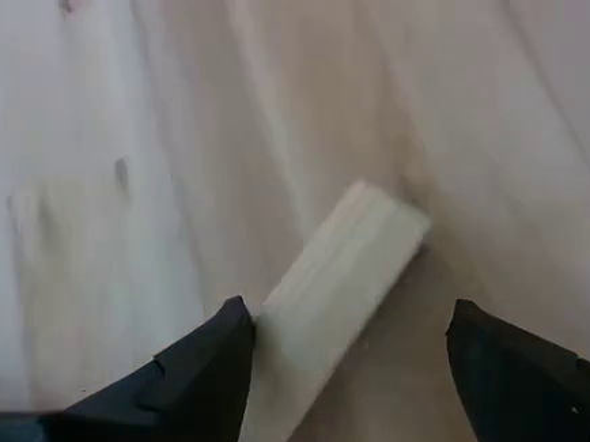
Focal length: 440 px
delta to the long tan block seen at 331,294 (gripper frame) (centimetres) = left: 0.4, up: 0.7, forward: 0.4
